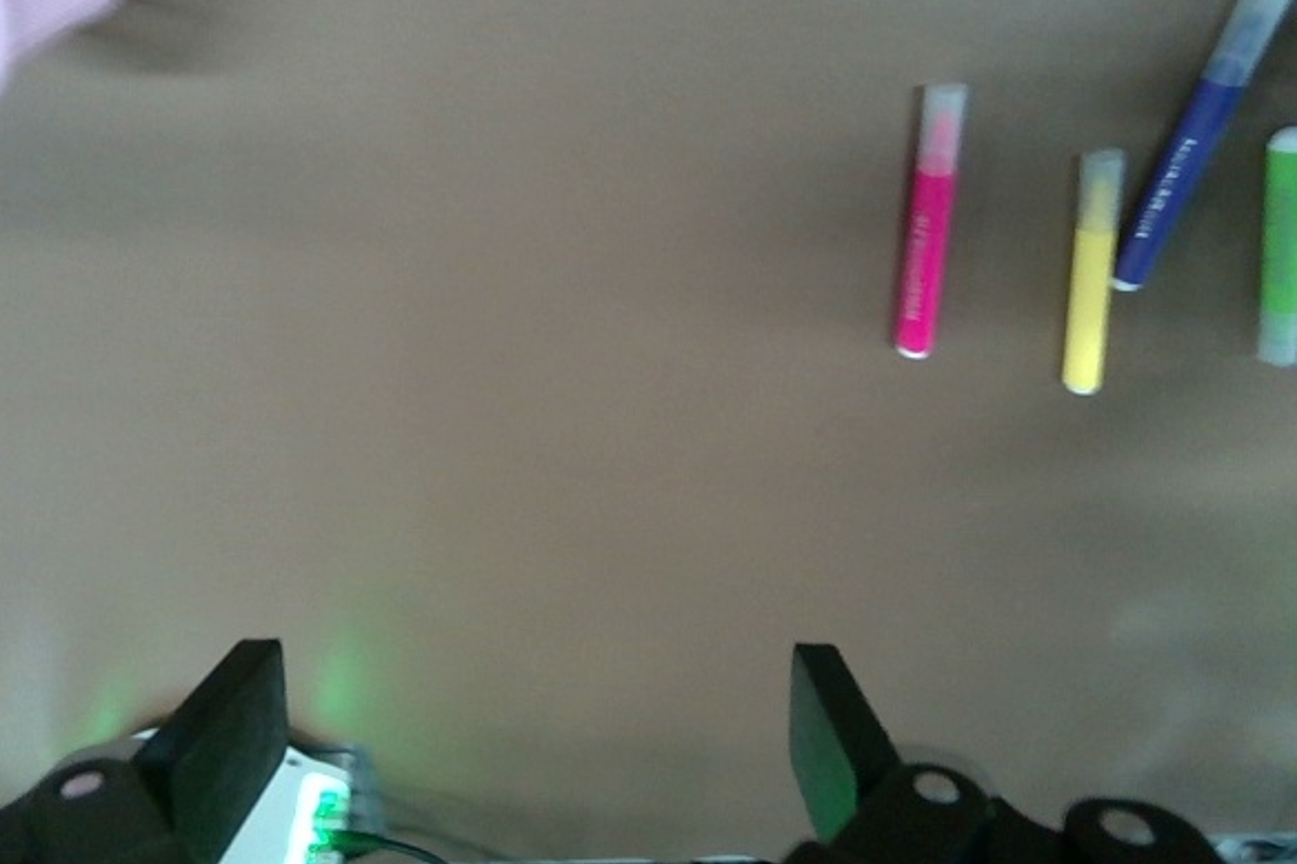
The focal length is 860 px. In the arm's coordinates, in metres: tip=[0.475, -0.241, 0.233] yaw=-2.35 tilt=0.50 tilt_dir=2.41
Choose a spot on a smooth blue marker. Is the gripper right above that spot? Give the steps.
Smooth blue marker: at (1260, 7)
Going straight down, the gripper lands at: (551, 200)
Error right in the image ≈ 0.274 m
Error up in the image ≈ 0.074 m
Image right, in the arm's axes = (cos(yaw), sin(yaw)) = (cos(-2.35), sin(-2.35)) = (-0.703, -0.711)
Image up, in the arm's axes = (-sin(yaw), cos(yaw)) = (0.711, -0.703)
Move = error right × image right + error up × image up = 0.274 × (-0.703, -0.711) + 0.074 × (0.711, -0.703) = (-0.140, -0.247) m
Goal = tip + move = (0.475, -0.241) + (-0.140, -0.247) = (0.335, -0.488) m
Distance to move = √((-0.140)² + (-0.247)²) = 0.284 m
Lined up (within 0.02 m)? 0.284 ≥ 0.02, so no
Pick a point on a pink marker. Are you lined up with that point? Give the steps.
Pink marker: at (944, 101)
Going straight down, the gripper lands at: (551, 200)
Error right in the image ≈ 0.159 m
Error up in the image ≈ 0.041 m
Image right, in the arm's axes = (cos(yaw), sin(yaw)) = (cos(-2.35), sin(-2.35)) = (-0.703, -0.711)
Image up, in the arm's axes = (-sin(yaw), cos(yaw)) = (0.711, -0.703)
Move = error right × image right + error up × image up = 0.159 × (-0.703, -0.711) + 0.041 × (0.711, -0.703) = (-0.083, -0.142) m
Goal = tip + move = (0.475, -0.241) + (-0.083, -0.142) = (0.392, -0.383) m
Distance to move = √((-0.083)² + (-0.142)²) = 0.164 m
Lined up (within 0.02 m)? 0.164 ≥ 0.02, so no
